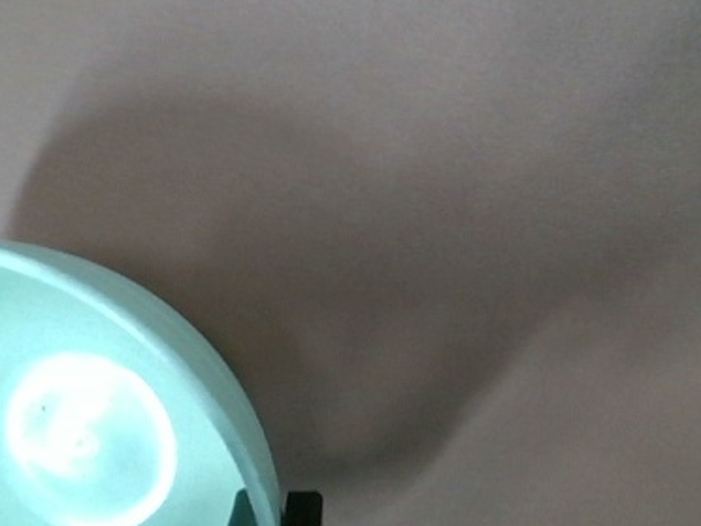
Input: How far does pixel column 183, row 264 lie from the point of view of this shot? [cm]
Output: 19.6 centimetres
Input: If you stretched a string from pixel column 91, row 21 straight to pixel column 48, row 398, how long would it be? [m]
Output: 0.097 metres
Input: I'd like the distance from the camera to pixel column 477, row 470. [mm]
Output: 202 millimetres
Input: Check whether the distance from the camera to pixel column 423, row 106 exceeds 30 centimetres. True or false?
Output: False
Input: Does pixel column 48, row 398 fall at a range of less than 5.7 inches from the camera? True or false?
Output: False
